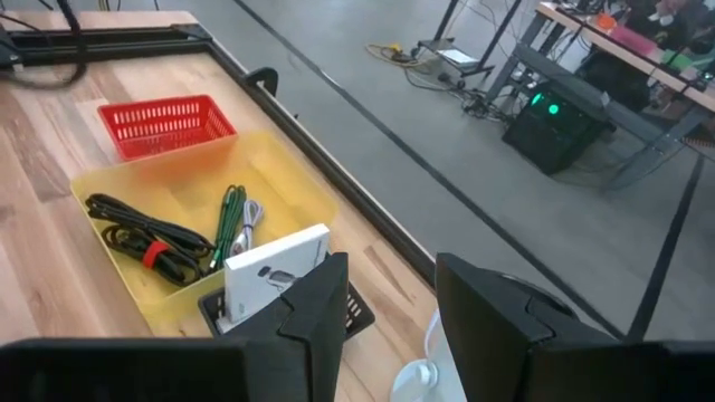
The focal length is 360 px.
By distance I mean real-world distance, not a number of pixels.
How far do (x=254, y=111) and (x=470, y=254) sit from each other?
4.930 feet

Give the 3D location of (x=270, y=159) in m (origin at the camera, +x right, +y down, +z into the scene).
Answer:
(-0.136, -0.068, 0.557)

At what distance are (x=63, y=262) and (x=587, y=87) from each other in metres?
2.935

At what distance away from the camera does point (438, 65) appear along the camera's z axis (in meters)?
3.384

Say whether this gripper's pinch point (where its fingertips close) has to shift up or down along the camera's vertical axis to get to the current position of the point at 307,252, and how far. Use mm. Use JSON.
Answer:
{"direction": "down", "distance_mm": 36}

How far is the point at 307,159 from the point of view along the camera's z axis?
0.632 metres

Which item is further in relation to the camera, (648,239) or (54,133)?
(648,239)

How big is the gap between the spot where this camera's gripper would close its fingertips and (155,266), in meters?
0.380

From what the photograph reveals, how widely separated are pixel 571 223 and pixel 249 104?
7.629 ft

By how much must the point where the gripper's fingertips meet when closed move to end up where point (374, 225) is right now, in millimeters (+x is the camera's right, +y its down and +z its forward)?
(14, 16, 465)

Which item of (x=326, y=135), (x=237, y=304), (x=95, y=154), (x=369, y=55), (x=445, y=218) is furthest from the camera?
(x=369, y=55)

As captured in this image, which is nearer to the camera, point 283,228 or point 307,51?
point 283,228

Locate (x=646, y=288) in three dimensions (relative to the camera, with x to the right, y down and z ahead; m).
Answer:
(1.710, 0.510, 2.138)

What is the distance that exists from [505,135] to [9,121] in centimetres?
289.1

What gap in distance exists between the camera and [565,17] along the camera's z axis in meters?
2.433

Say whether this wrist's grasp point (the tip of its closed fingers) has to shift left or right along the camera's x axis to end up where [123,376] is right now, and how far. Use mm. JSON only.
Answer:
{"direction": "left", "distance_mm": 34}

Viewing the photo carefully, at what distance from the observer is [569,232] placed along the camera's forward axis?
2274mm

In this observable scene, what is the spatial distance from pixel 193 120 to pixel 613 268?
2.468 m

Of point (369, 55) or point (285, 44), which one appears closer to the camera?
point (285, 44)

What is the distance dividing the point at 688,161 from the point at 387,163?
145.74 inches

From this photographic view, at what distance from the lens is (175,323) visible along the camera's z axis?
1.272ft

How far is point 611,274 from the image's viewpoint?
2.135 metres

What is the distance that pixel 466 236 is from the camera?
196.2cm

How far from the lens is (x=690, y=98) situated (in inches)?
85.71

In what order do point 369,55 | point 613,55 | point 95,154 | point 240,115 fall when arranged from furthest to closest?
1. point 369,55
2. point 613,55
3. point 240,115
4. point 95,154

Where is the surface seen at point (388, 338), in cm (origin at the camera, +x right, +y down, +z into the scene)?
(3.6, 17.0, 45.3)

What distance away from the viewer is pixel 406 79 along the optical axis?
9.903 feet
